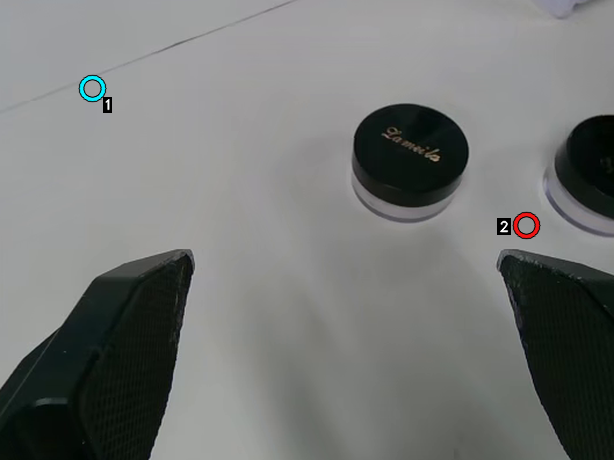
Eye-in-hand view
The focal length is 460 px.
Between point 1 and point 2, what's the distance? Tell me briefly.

0.272 m

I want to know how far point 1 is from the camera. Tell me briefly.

About 0.293 m from the camera.

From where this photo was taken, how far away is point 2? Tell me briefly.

0.211 m, roughly.

